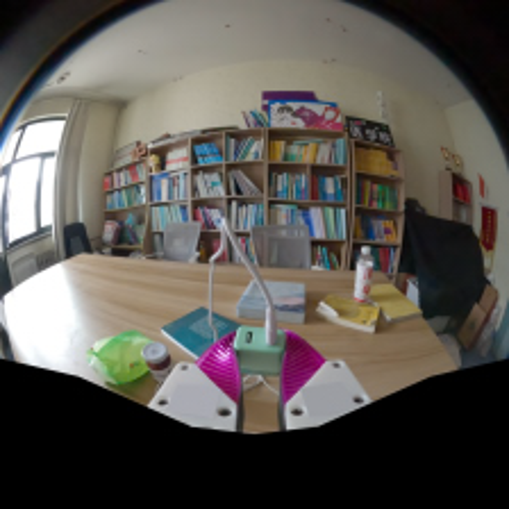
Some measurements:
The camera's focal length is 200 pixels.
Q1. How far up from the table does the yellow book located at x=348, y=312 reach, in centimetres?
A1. The yellow book located at x=348, y=312 rises 3.8 centimetres from the table.

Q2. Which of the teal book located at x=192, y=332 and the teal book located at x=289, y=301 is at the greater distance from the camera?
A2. In terms of distance to the camera, between the teal book located at x=192, y=332 and the teal book located at x=289, y=301 the larger belongs to the teal book located at x=289, y=301.

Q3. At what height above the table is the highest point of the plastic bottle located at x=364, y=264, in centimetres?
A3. The top of the plastic bottle located at x=364, y=264 is 19.8 centimetres above the table.

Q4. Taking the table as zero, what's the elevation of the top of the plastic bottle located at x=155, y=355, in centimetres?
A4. Measured up from the table, the highest point of the plastic bottle located at x=155, y=355 is at 9.3 centimetres.

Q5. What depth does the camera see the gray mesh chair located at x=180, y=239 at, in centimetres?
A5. As far as I can tell, the gray mesh chair located at x=180, y=239 is 196.1 centimetres from the camera.

